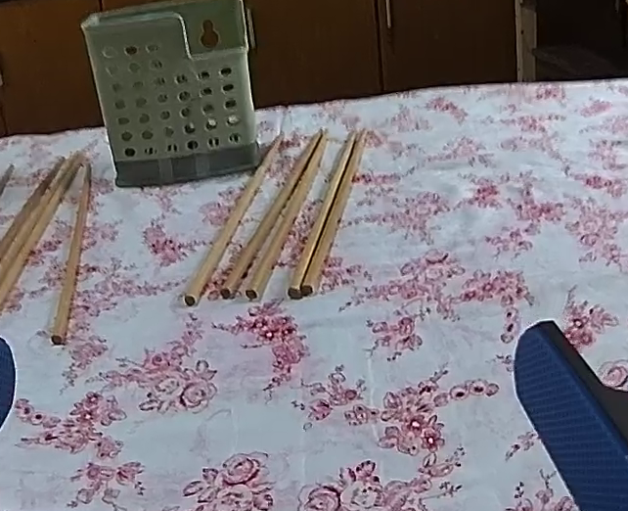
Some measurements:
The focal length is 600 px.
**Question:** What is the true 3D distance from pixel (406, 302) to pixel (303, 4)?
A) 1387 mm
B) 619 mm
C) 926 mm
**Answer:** A

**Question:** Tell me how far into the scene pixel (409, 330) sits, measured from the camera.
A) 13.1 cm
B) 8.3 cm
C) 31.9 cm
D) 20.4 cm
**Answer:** C

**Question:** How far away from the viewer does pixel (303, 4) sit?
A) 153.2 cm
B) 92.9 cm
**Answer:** A

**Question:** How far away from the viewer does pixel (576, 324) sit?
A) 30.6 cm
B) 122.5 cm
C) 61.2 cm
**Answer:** A

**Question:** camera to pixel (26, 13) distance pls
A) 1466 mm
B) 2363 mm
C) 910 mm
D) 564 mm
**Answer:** A

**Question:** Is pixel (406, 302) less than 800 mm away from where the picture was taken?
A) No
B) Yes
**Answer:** B

